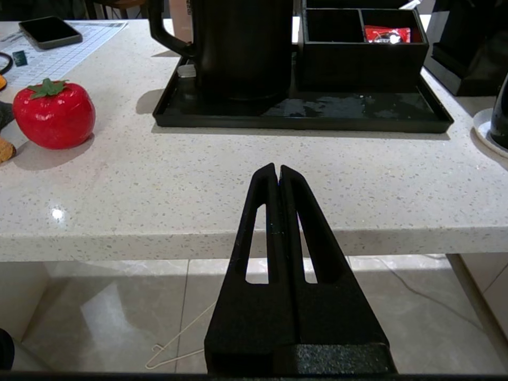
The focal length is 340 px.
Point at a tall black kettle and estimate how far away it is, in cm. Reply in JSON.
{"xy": [239, 49], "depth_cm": 42.2}
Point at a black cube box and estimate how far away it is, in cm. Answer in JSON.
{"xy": [345, 62], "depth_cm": 47.0}
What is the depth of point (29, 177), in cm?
36.6
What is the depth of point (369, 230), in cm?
30.8
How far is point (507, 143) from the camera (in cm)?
37.7
